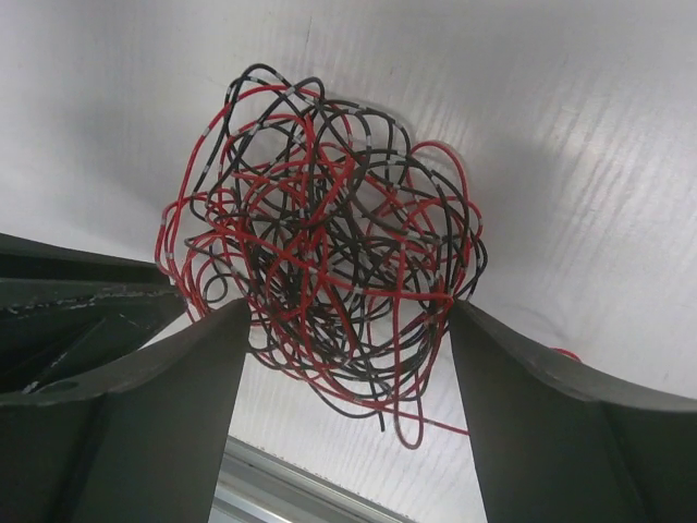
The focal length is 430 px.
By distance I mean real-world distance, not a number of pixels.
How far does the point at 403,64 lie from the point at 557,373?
4.62 inches

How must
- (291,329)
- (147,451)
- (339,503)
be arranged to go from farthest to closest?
1. (339,503)
2. (291,329)
3. (147,451)

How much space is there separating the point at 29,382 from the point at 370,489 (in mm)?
159

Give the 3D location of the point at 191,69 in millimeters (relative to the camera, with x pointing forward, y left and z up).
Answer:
(176, 67, 80)

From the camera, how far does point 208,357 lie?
0.109 meters

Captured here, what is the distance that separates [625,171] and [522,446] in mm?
104

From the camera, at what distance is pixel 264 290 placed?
172mm

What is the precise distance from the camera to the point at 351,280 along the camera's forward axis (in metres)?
0.169

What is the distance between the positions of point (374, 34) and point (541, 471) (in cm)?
14.5

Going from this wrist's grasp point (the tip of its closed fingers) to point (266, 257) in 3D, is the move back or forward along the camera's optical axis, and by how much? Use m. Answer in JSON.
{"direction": "forward", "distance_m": 0.020}

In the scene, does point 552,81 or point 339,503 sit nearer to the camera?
point 552,81

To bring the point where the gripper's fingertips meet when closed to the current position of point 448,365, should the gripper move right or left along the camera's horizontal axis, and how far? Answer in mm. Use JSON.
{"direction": "right", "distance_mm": 42}

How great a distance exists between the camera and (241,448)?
0.232 meters

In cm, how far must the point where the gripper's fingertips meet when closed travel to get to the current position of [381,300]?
3.1

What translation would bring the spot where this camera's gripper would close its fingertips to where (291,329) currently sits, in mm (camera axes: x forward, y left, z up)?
(17, 23, -9)

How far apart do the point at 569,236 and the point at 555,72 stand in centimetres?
5.6

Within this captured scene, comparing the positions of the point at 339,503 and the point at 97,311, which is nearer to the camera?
the point at 97,311

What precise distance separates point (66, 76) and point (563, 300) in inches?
9.29

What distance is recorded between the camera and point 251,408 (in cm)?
22.0

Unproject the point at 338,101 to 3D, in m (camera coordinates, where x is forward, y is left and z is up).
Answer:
(0.162, 0.005, 0.061)

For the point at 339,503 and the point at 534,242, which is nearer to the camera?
the point at 534,242

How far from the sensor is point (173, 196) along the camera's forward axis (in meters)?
0.195

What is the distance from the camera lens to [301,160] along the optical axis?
16.2 cm

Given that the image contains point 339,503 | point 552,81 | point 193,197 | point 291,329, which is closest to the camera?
point 552,81

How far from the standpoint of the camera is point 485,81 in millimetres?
147

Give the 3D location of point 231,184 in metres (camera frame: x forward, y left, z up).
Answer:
(0.184, 0.052, 0.034)

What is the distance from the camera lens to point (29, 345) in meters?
0.134
